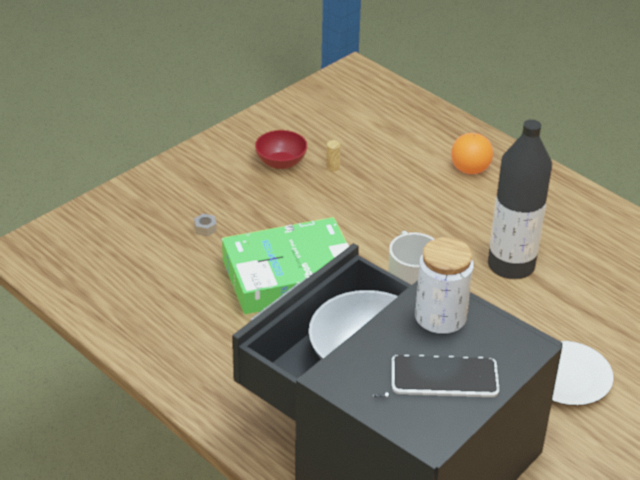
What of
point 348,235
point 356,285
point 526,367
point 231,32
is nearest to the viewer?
point 526,367

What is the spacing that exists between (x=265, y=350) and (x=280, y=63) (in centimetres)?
262.9

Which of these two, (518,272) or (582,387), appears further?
(518,272)

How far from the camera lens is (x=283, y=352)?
2.039 metres

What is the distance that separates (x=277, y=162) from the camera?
256.9 centimetres

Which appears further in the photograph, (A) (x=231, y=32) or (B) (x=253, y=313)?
(A) (x=231, y=32)

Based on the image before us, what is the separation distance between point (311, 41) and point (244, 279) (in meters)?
2.459

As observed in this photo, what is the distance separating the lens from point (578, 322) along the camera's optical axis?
7.518 feet

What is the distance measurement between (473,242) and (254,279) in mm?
439

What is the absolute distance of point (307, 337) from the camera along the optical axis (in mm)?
2071

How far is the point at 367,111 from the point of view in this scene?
9.097ft

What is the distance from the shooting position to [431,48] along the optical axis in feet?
15.081

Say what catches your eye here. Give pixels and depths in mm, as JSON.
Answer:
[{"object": "phone", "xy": [444, 376], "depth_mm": 1848}, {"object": "jar", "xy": [444, 285], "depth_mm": 1858}]

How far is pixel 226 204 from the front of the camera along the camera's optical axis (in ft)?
8.281

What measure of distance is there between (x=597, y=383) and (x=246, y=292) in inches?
23.97

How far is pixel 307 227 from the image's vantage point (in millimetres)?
2394

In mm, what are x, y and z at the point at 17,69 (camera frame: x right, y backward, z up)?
(-1023, -4445, 577)

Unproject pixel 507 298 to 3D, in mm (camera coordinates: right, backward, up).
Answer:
(333, -2335, -104)
